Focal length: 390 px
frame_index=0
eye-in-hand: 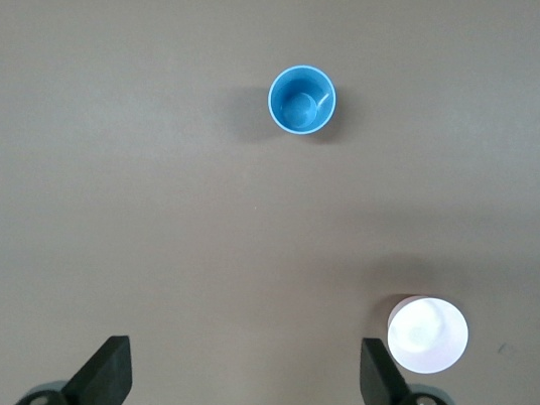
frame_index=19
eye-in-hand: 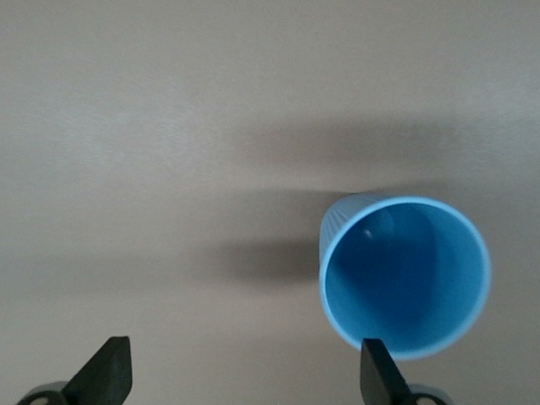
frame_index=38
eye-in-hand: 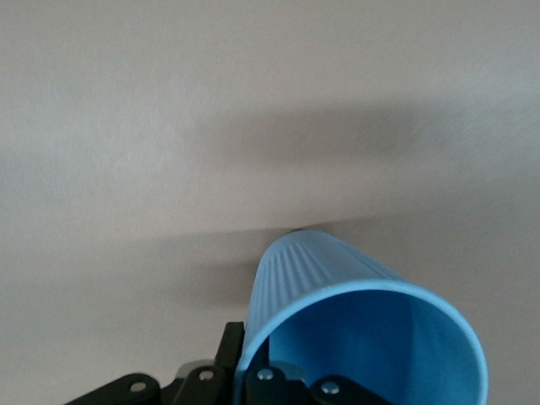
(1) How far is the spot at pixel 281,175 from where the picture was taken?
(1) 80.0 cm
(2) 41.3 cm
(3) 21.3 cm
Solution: (3) 21.3 cm
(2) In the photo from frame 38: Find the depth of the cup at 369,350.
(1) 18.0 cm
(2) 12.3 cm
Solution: (1) 18.0 cm
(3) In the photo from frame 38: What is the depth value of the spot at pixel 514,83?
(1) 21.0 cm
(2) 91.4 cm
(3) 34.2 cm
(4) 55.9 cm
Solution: (1) 21.0 cm
